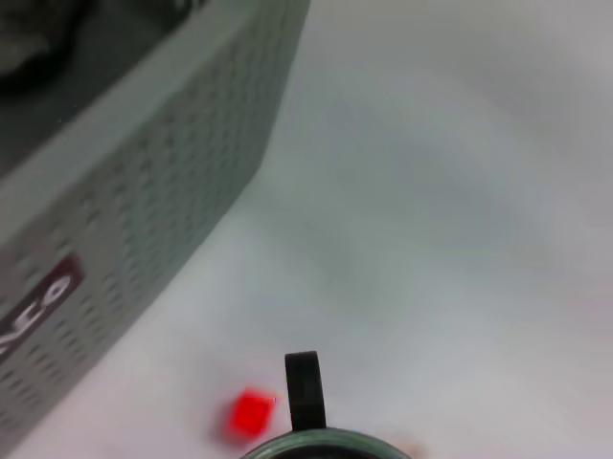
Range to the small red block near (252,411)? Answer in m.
0.258 metres
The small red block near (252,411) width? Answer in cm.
1.7 centimetres
